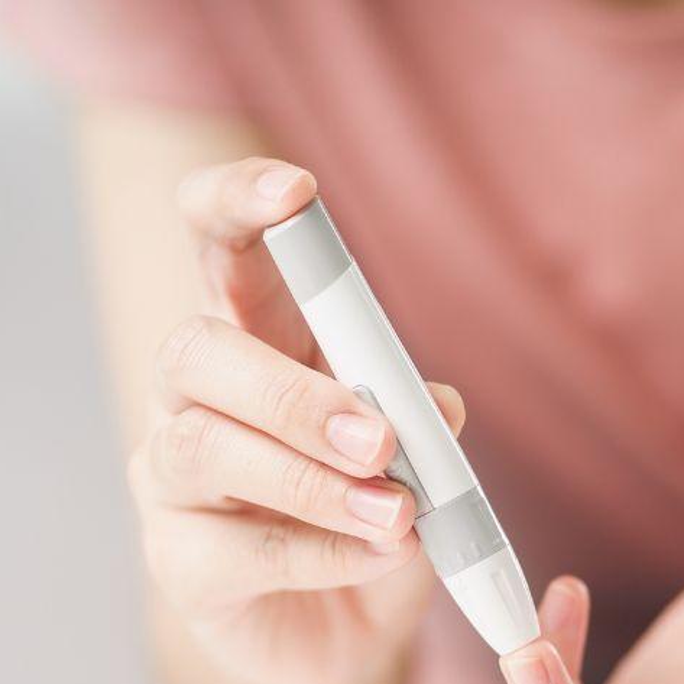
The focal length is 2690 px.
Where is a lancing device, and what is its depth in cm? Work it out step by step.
Location: (415, 427)
Edges: (294, 219), (519, 645)
Span in pixels = sqrt((519 - 294)^2 + (645 - 219)^2) = 482 px
Real span: about 9.8 cm
Distance from the camera = focal length * real span / span in pixels = 2690 * 9.8 / 482 = 54.7 cm
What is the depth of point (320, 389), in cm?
54.4
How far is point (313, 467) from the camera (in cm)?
55.2
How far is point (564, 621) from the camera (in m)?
0.594
